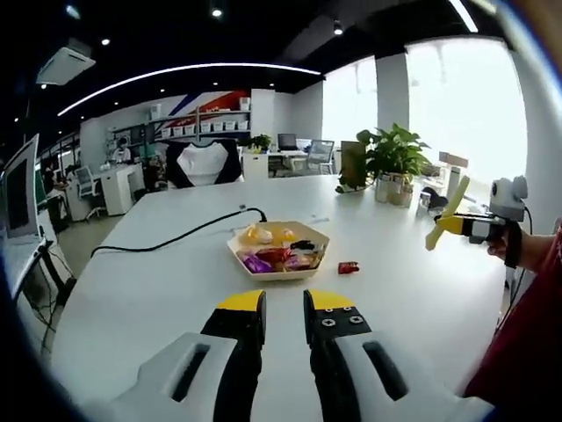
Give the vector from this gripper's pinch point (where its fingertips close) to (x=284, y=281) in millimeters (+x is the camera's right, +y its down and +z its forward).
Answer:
(-2, 77, 183)

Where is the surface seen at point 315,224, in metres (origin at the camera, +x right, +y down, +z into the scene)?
(0.079, 0.042, 0.495)

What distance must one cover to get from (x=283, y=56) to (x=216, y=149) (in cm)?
341.0

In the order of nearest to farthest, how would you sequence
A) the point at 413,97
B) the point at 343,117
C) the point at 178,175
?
1. the point at 178,175
2. the point at 413,97
3. the point at 343,117

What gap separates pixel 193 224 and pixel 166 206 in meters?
0.253

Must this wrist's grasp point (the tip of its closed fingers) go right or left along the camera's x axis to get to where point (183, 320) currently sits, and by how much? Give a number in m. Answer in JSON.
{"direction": "left", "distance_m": 0.155}

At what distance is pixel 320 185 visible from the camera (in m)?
0.823

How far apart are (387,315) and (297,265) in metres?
0.179

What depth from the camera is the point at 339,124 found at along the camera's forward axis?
3.019 meters

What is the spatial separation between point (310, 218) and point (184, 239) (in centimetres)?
35.1

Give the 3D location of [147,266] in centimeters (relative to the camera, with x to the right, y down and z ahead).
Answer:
(-30.7, 12.8, 31.0)

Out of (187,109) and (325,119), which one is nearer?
(325,119)

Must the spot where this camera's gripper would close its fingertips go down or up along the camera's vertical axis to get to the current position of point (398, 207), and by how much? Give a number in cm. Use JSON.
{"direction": "up", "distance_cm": 5.8}

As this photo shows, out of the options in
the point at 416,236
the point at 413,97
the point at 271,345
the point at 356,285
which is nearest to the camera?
the point at 271,345

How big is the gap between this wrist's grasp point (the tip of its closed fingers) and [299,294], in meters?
0.180

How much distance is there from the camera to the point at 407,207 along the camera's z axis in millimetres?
601

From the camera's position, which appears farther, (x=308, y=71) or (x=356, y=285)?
(x=308, y=71)

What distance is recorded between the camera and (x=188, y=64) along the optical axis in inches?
103.29

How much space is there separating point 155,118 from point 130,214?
441.7 centimetres

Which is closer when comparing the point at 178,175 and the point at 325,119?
the point at 178,175

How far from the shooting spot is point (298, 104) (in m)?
4.069

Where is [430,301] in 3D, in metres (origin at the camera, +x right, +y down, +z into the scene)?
(0.255, 0.164, 0.220)

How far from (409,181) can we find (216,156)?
90.8 cm

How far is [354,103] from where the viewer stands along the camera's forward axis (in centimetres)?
254.9

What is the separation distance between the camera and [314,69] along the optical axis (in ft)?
10.293

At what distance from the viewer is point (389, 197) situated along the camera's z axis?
64.1 centimetres

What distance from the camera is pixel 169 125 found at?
138.05 inches
